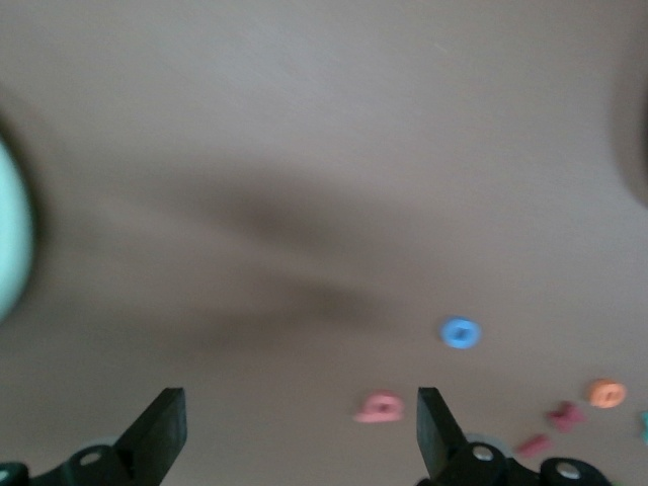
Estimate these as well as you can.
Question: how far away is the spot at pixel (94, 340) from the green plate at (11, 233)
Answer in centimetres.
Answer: I'd say 9 cm.

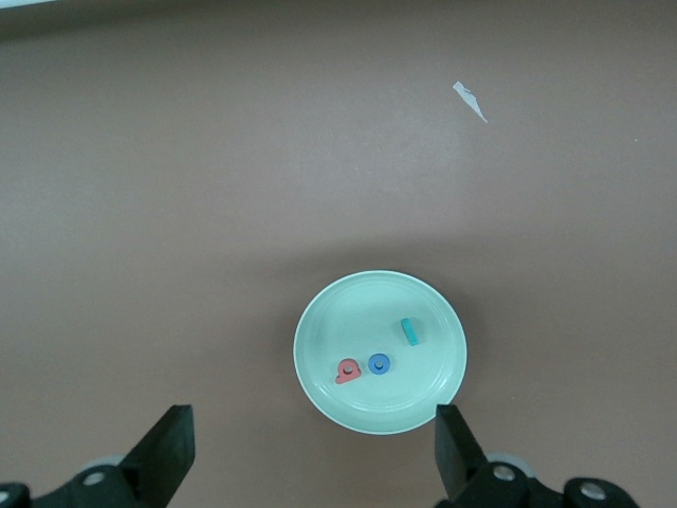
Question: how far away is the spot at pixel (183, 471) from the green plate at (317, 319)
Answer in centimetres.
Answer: I'd say 34 cm.

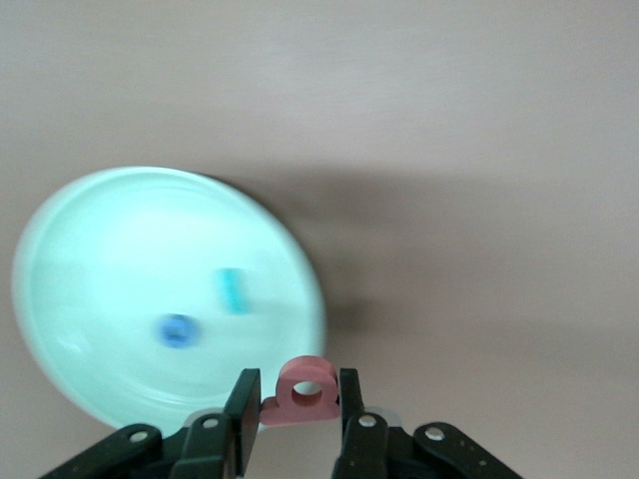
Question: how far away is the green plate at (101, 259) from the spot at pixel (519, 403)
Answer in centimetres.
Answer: I'd say 32 cm.

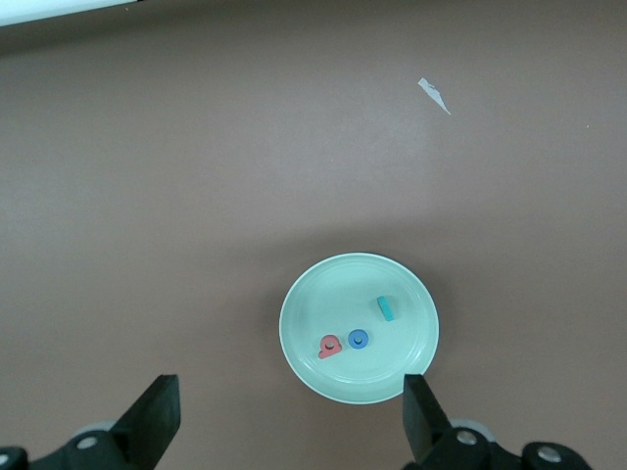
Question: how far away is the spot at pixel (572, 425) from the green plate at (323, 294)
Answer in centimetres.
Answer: I'd say 37 cm.

